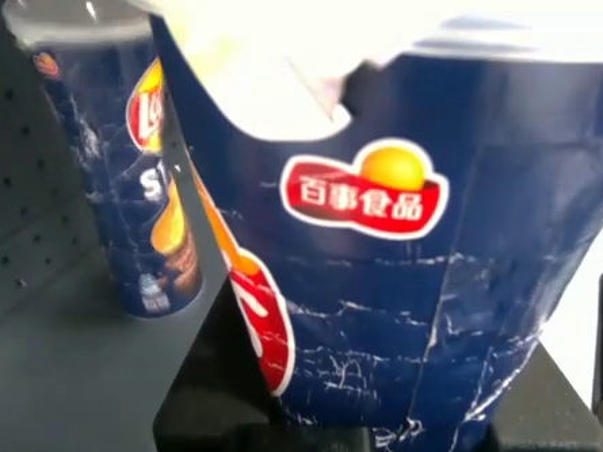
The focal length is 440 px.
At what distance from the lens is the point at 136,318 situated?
0.323 meters

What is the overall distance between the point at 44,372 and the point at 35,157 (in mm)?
142

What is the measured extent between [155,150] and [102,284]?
0.157 m

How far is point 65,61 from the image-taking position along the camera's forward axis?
195mm

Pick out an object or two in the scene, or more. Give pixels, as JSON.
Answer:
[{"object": "held can", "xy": [424, 261]}]

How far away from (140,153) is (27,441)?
183mm

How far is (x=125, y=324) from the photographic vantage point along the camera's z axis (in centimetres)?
31.9

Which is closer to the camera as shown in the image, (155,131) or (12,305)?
(155,131)

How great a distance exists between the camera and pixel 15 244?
0.307 metres

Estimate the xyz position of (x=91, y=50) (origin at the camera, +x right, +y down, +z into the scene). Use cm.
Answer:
(-9.0, -7.5, 19.5)

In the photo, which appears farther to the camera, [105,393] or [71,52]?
[105,393]

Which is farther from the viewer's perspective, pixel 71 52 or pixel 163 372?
pixel 163 372

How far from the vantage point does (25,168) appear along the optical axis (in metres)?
0.296

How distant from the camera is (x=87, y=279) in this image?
0.348 m

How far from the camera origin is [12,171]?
28.9 cm

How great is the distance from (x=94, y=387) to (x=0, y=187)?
14.1 cm

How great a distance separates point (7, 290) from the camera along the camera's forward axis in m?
0.313

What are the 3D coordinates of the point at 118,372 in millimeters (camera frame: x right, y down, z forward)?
(-119, 96, 290)
